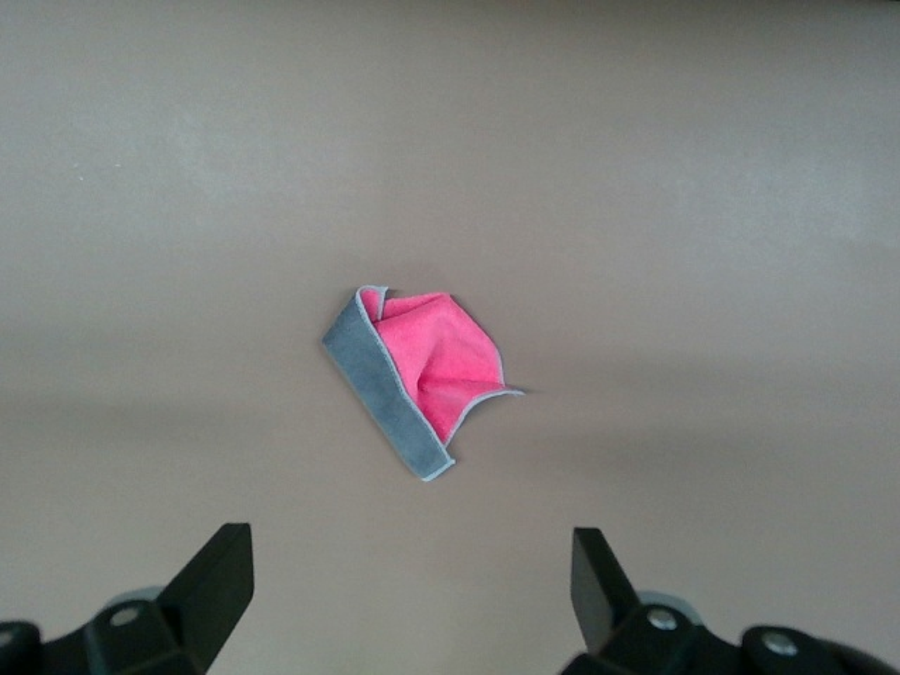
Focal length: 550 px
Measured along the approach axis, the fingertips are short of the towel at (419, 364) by 0.390 m.
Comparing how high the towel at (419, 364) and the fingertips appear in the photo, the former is higher.
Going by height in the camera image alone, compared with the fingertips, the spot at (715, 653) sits lower.
